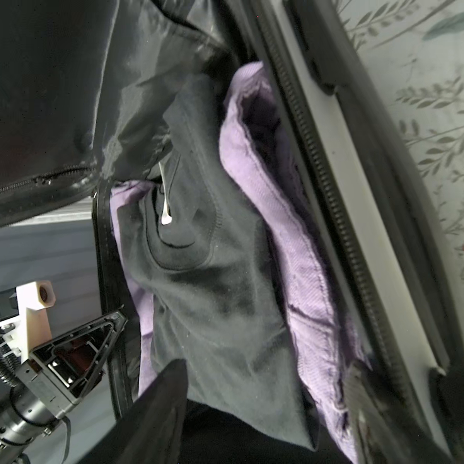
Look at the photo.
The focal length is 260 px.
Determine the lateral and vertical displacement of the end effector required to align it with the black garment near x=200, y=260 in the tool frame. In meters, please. 0.049m left / 0.023m down
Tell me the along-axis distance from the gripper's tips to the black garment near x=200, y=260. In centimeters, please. 10.5cm
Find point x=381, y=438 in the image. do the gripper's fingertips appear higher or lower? higher
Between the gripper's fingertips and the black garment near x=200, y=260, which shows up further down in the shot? the gripper's fingertips
